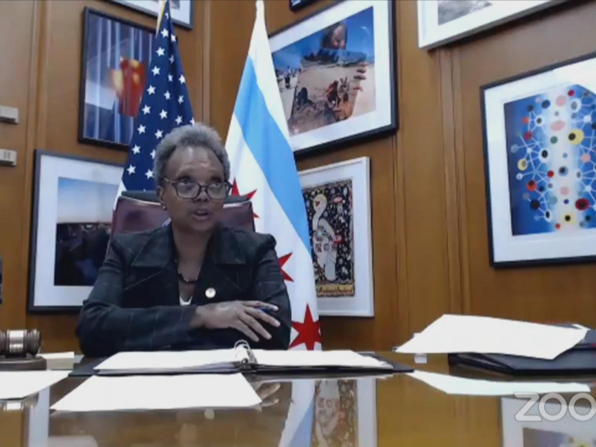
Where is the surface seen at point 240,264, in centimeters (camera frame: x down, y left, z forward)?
(12, 17, 171)

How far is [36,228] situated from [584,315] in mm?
2169

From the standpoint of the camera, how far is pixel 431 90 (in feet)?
7.81

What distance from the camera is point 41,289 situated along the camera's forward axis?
2.50 metres

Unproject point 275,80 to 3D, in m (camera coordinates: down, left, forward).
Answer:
(-0.68, 0.11, 2.74)

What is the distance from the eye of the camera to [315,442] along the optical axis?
0.44 m

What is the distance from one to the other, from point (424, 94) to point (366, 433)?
2108 millimetres

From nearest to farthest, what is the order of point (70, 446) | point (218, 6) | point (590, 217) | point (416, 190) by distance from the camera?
point (70, 446) < point (590, 217) < point (416, 190) < point (218, 6)

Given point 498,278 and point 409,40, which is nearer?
point 498,278

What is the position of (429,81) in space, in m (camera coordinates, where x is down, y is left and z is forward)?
(-0.58, -0.54, 2.40)

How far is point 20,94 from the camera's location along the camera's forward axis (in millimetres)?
2559

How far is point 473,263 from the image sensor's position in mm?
2181

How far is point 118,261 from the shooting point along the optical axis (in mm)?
1663

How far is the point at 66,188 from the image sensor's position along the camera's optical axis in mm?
2616

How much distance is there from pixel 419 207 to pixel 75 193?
1.55 metres

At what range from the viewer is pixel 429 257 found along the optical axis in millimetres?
2326

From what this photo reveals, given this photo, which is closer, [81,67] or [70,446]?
[70,446]

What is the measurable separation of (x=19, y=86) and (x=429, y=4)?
182 cm

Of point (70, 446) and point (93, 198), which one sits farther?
point (93, 198)

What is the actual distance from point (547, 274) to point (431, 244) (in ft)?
1.56

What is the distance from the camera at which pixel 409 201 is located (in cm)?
243

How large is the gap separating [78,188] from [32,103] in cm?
43

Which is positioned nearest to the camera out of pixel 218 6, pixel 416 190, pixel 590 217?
pixel 590 217
